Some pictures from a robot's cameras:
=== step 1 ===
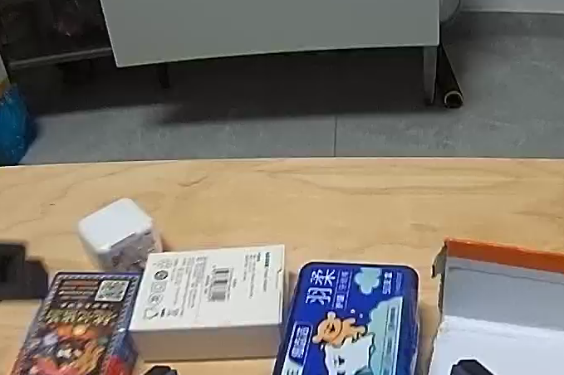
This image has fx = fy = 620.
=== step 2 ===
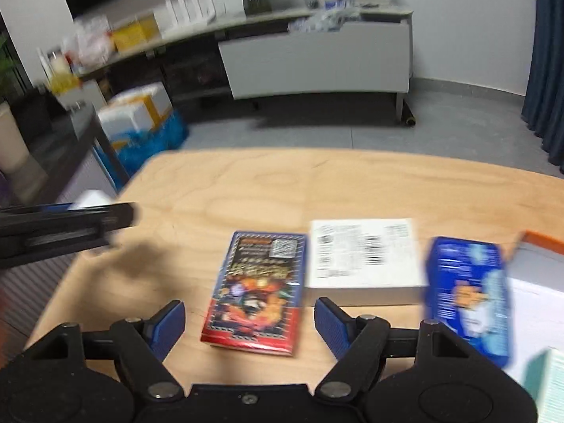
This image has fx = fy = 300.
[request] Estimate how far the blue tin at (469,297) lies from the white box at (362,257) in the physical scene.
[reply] Around 0.076m.
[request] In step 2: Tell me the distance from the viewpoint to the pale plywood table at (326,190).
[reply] Estimated at 0.268m.
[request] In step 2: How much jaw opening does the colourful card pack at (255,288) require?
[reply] I'd estimate 0.061m.
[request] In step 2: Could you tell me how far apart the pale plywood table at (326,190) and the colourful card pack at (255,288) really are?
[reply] Estimated: 0.128m.
